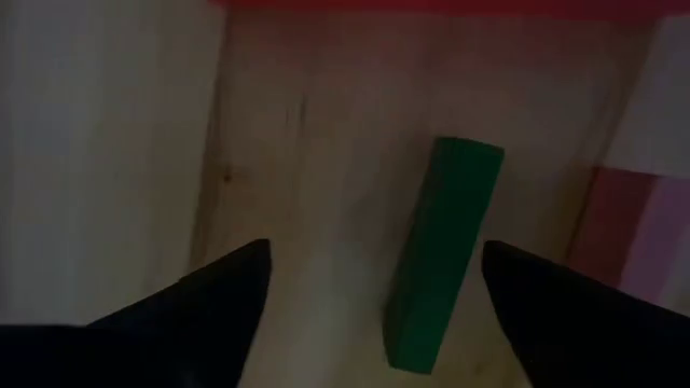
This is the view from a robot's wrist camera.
distance the spot at pixel 251,351 and the spot at pixel 455,324
(in millimeters) Digits only.
85
The spot at pixel 455,324 — depth? (in millimeters) Digits only.
141
From where this photo was taken, how far away is the spot at pixel 140,82? (in millimeters) Digits only.
123
Estimate how far from the lens the spot at pixel 295,278 is. (in millimeters) Digits only.
138
Estimate the camera's range to the spot at pixel 656,183. (in millimeters) Digits only.
109
What distance separates the spot at pixel 17,265 from the camera? (in millimeters) Digits only.
138
Distance of the spot at pixel 251,351 from camera < 90 mm?
no
Looking at this photo, what's the depth of the spot at pixel 461,118? (in millimeters) Digits only.
125
